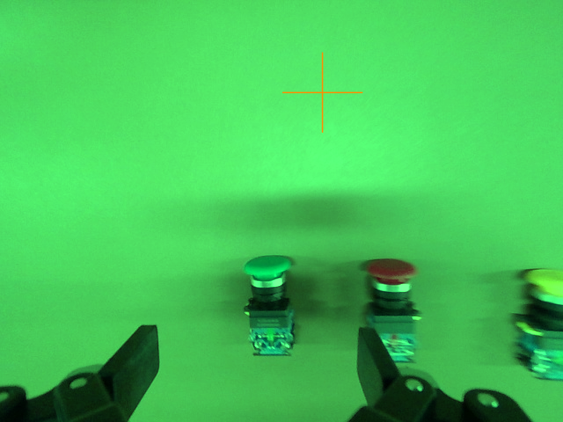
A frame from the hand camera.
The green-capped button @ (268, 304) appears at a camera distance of 28cm.
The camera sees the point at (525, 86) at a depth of 27cm.
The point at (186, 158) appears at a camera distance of 30cm.
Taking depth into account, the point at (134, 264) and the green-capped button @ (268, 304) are 13cm apart.
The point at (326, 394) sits 31cm from the camera.
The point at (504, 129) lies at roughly 27cm from the camera.
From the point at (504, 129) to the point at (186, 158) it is 26cm.
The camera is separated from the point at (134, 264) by 31cm.
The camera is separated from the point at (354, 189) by 29cm.
